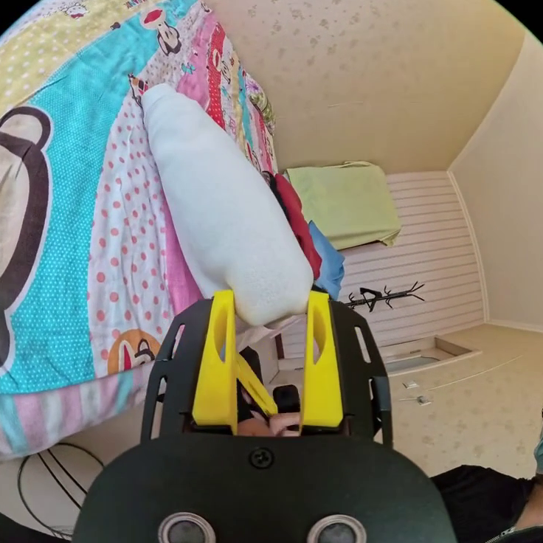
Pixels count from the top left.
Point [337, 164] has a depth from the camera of 232 centimetres.
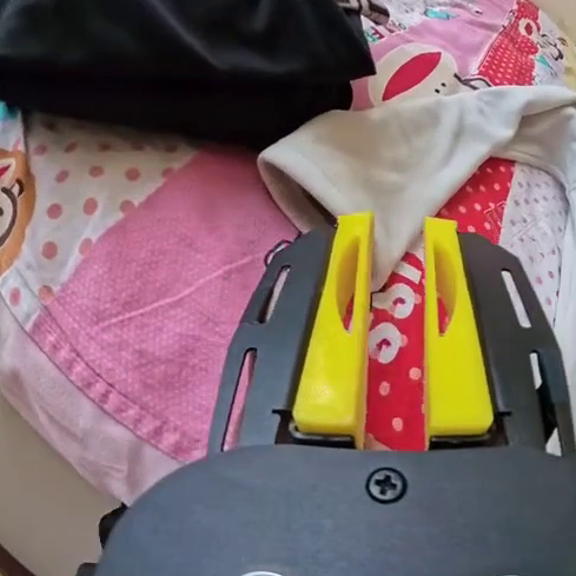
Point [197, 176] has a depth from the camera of 21 centimetres.
